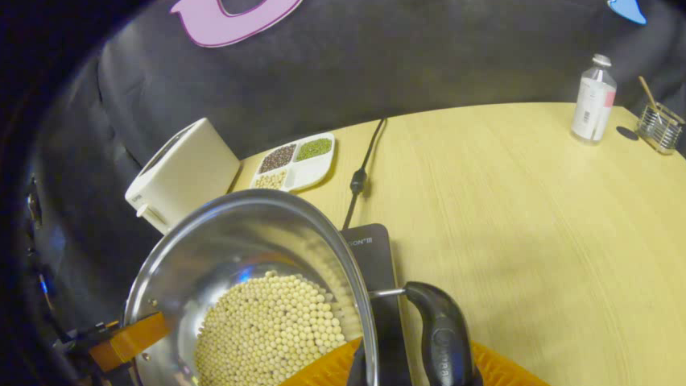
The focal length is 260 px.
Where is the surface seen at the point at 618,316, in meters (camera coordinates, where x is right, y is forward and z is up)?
(0.259, 0.109, -0.124)

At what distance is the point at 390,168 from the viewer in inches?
15.02

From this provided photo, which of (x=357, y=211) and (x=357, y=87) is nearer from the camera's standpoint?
(x=357, y=211)

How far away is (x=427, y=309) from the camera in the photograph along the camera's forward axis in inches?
4.07

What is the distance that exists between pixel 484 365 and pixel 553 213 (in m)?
0.25

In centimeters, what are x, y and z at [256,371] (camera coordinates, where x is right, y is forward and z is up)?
(-8.7, 16.1, -16.0)

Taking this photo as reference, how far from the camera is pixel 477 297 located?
0.20 meters

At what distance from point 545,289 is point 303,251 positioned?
229 millimetres

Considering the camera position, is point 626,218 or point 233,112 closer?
point 626,218

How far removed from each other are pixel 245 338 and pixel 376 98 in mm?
469

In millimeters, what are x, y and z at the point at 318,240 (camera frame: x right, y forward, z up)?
(-17, 166, -34)

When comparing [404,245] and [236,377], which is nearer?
[236,377]

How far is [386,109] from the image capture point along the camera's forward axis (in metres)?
0.48

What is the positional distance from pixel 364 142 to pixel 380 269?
307 millimetres

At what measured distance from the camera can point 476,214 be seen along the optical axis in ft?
0.88

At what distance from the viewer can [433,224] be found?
11.06 inches

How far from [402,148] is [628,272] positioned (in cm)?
38.1

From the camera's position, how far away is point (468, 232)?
25.6cm

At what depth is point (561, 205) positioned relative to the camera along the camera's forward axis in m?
0.23

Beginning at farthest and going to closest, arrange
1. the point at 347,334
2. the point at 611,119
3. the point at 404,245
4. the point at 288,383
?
the point at 611,119 → the point at 404,245 → the point at 347,334 → the point at 288,383

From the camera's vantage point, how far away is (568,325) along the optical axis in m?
0.14

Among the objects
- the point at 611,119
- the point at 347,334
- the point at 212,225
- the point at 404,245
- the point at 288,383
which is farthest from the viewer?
the point at 611,119

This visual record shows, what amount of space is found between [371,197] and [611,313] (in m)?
0.33
